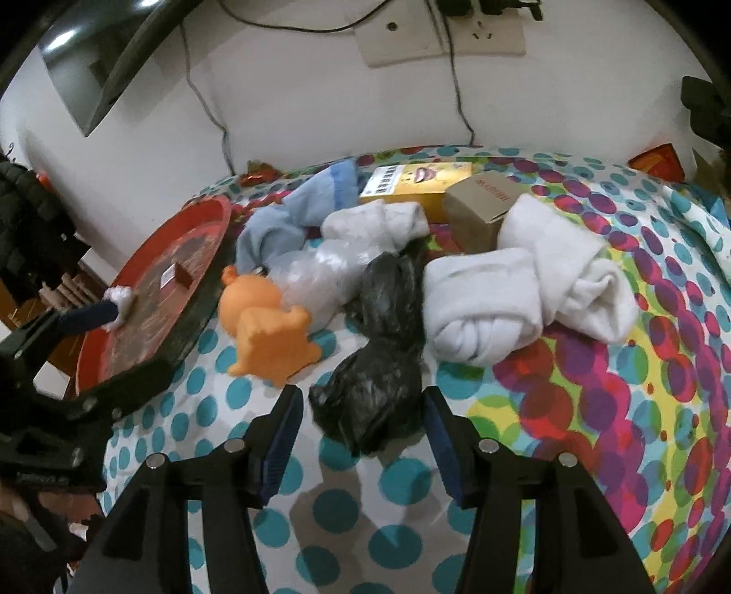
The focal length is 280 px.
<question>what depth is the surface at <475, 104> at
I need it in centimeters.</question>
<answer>Approximately 21.6 centimeters.</answer>
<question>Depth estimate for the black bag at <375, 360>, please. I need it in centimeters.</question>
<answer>Approximately 11.8 centimeters.</answer>
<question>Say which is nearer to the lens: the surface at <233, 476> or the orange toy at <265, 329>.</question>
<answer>The surface at <233, 476>.</answer>
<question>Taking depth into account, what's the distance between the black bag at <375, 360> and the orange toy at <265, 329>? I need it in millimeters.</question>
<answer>Approximately 57 millimeters.</answer>
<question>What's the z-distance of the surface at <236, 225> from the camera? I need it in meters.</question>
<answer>Approximately 0.314 meters.</answer>
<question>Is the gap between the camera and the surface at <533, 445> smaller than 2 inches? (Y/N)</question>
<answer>N.</answer>
